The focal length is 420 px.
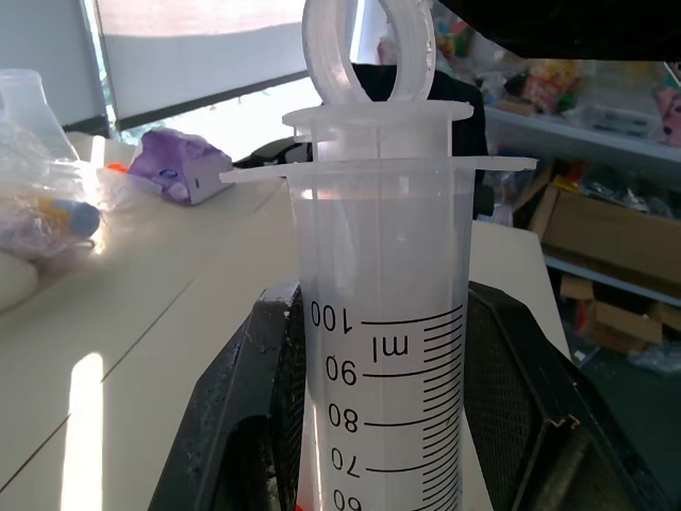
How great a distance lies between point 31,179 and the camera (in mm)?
440

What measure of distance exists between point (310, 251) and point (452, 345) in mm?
33

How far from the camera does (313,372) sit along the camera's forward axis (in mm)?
87

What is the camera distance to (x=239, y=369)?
0.065 meters

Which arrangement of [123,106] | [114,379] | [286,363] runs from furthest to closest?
[123,106]
[114,379]
[286,363]

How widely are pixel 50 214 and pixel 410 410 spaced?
428 millimetres

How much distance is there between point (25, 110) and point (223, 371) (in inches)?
23.86

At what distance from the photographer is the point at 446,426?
8.5 cm

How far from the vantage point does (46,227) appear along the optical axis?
15.08 inches

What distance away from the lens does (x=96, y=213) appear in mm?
425

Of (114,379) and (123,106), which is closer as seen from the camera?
(114,379)

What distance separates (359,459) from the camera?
8.6 cm

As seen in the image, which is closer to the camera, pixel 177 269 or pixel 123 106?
pixel 177 269

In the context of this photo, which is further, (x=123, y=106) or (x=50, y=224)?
(x=123, y=106)

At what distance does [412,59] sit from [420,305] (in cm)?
4.6

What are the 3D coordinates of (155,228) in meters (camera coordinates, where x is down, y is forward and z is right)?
(-0.037, 0.504, -0.221)

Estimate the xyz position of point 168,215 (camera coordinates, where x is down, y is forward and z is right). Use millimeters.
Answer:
(-55, 532, -217)

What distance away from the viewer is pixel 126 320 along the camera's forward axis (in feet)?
1.248

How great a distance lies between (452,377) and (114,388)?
0.319 metres

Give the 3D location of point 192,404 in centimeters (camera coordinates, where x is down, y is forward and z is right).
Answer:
(2.2, 6.3, -2.2)

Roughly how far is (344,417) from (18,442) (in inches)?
12.05

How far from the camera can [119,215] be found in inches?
20.31

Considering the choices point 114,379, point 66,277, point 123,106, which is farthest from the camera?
point 123,106
